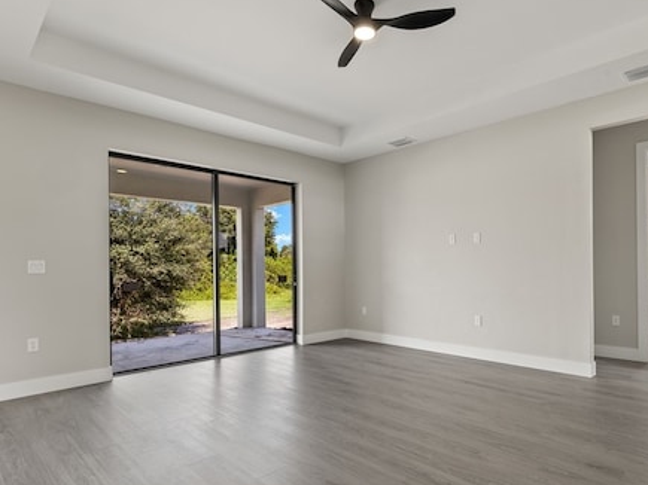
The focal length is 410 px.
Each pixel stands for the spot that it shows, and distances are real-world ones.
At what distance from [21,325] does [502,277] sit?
4827 mm

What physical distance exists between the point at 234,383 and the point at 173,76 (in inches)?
121

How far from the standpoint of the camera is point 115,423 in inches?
126

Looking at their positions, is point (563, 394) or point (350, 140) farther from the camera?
point (350, 140)

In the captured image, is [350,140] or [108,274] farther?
[350,140]

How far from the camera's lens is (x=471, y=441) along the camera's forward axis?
8.14ft

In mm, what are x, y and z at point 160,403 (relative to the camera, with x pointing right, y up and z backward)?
(-1344, -1370, -3593)

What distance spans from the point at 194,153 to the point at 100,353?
2426 mm

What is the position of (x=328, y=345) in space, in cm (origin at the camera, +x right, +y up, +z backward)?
(10, -152, -595)

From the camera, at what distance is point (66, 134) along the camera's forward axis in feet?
14.7

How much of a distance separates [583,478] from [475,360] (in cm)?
275

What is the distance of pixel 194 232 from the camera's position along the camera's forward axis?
5.62m

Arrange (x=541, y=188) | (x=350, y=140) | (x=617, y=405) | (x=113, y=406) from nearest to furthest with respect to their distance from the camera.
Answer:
(x=617, y=405)
(x=113, y=406)
(x=541, y=188)
(x=350, y=140)

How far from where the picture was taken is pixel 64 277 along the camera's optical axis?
435cm

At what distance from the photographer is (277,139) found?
18.3 feet

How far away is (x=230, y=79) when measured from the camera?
449cm

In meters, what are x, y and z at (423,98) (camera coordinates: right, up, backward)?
(1.19, 1.65, -4.76)

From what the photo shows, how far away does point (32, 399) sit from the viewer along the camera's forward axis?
3.93 m

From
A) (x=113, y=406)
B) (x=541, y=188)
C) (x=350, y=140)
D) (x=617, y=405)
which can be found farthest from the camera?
(x=350, y=140)

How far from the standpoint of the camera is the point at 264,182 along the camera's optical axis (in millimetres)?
6249

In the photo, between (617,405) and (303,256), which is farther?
(303,256)

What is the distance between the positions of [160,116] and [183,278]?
6.47ft

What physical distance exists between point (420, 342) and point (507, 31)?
12.5ft
